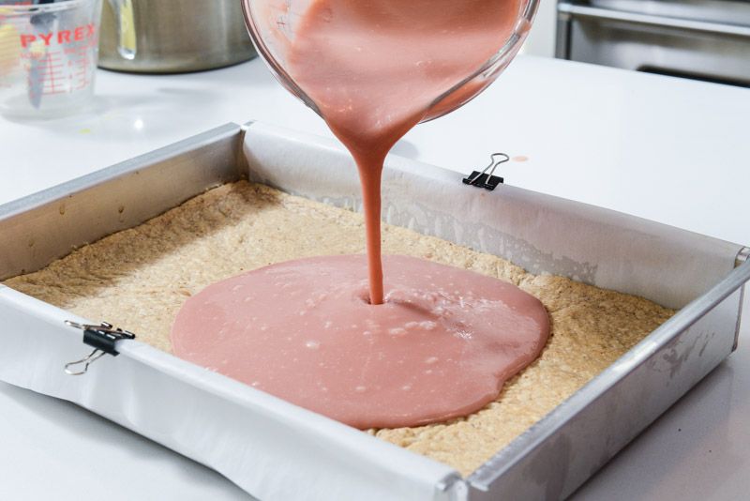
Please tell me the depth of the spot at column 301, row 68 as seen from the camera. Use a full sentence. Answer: The distance between the lens and the spot at column 301, row 68 is 28.6 in.
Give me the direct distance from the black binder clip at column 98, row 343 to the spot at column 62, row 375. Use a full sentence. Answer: distance from the black binder clip at column 98, row 343 to the spot at column 62, row 375 is roughly 1.6 in
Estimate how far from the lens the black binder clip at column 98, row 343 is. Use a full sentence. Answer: From where the picture was taken, the black binder clip at column 98, row 343 is about 25.6 in away.
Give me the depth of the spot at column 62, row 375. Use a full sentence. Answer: Seen from the camera, the spot at column 62, row 375 lies at a depth of 26.8 in.
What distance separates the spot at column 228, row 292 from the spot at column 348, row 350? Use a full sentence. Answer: Measured in 3D, the distance from the spot at column 228, row 292 to the spot at column 348, row 350 is 4.0 in.
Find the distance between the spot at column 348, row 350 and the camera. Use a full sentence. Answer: The camera sees the spot at column 348, row 350 at a depth of 27.9 in.
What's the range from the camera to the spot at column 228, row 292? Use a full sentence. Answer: Looking through the camera, the spot at column 228, row 292 is about 30.9 in away.
